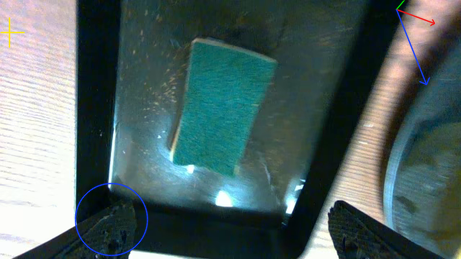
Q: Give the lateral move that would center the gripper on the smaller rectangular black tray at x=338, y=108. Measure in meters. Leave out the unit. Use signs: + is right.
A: 0.085
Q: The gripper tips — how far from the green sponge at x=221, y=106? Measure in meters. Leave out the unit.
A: 0.081
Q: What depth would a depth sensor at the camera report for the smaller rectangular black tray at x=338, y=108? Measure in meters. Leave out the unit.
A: 0.184
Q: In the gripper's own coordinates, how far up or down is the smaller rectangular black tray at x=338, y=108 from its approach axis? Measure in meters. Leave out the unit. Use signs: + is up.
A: 0.007
